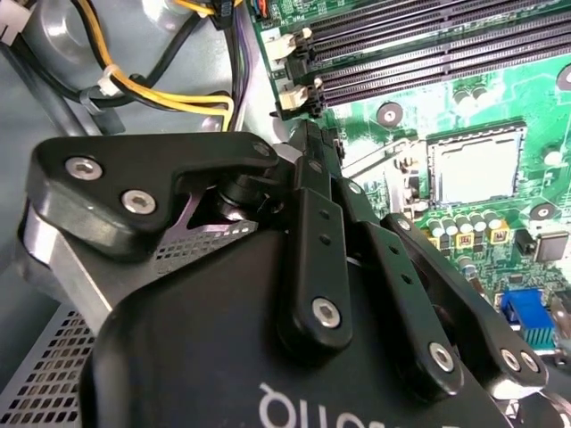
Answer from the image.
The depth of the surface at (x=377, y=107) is 6.4 inches.
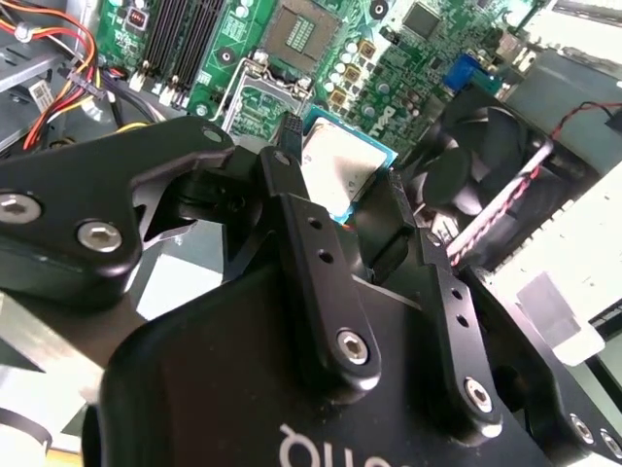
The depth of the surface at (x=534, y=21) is 10.0 inches.
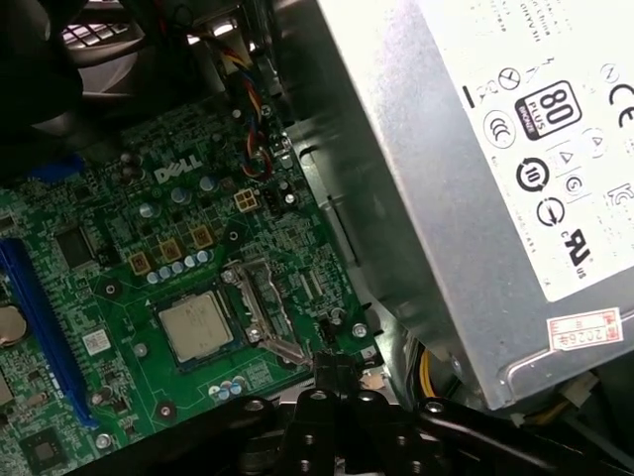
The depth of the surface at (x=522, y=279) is 3.1 inches.
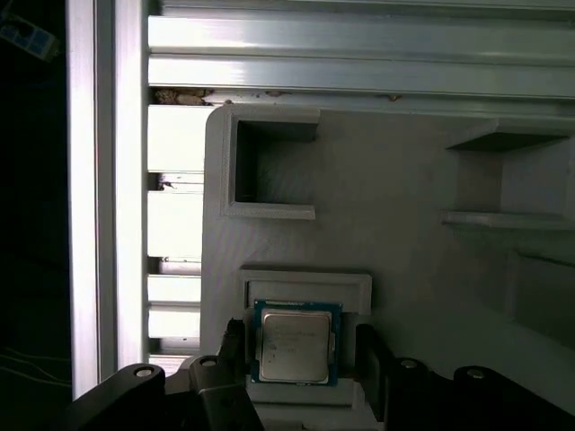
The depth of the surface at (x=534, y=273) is 5.9 inches.
